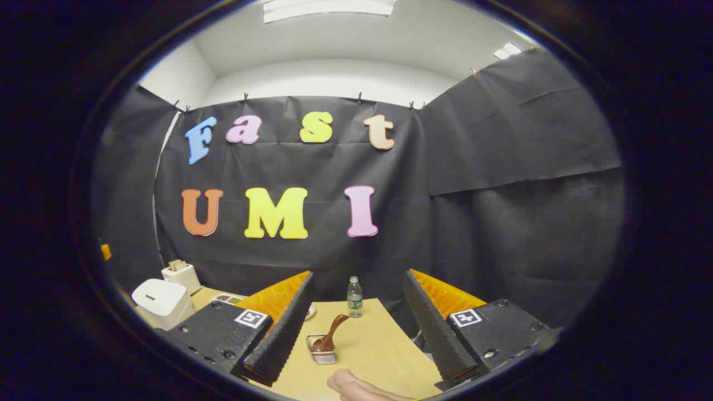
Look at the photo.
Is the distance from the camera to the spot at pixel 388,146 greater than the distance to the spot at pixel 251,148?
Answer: yes
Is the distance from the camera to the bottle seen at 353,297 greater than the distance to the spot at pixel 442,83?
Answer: no
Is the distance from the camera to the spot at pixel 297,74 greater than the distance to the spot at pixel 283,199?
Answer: yes
